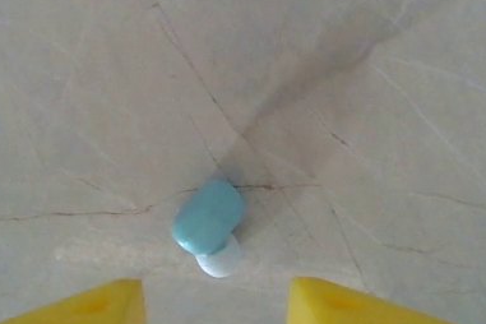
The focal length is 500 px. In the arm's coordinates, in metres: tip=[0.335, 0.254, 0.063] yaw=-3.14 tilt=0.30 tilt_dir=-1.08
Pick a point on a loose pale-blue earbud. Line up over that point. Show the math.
Loose pale-blue earbud: pixel (208, 226)
Going straight down, the gripper lands at: (238, 210)
Gap right in the image ≈ -0.008 m
Gap up in the image ≈ -0.004 m
Image right, in the arm's axes = (cos(yaw), sin(yaw)) = (cos(-3.14), sin(-3.14)) = (-1.000, -0.002)
Image up, in the arm's axes = (-sin(yaw), cos(yaw)) = (0.002, -1.000)
Move = gap right × image right + gap up × image up = -0.008 × (-1.000, -0.002) + (-0.004) × (0.002, -1.000) = (0.008, 0.004) m
Goal = tip + move = (0.335, 0.254) + (0.008, 0.004) = (0.343, 0.258) m
Length of the move = √(0.008² + 0.004²) = 0.009 m
Lined up before moving (within 0.02 m)? 0.009 < 0.02, so yes
